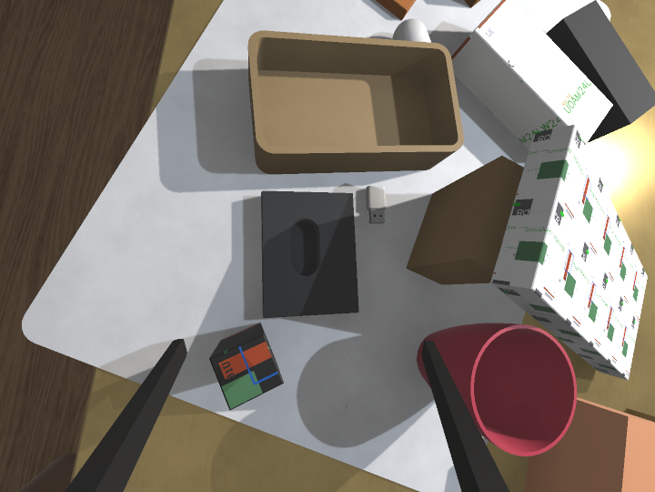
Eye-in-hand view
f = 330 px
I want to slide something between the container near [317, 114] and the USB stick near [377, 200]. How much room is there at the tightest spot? approximately 1.4 cm
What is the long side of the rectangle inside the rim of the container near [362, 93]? approximately 15.1 cm
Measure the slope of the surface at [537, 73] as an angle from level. approximately 0°
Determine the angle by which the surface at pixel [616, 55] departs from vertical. approximately 90°
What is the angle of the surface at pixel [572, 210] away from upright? approximately 64°
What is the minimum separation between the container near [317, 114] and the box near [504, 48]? approximately 3.1 cm
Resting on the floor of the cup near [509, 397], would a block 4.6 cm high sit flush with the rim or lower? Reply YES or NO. YES
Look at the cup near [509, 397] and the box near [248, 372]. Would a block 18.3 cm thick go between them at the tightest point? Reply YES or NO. NO
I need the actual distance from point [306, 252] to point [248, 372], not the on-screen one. approximately 10.8 cm
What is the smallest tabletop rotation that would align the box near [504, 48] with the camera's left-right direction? approximately 41°
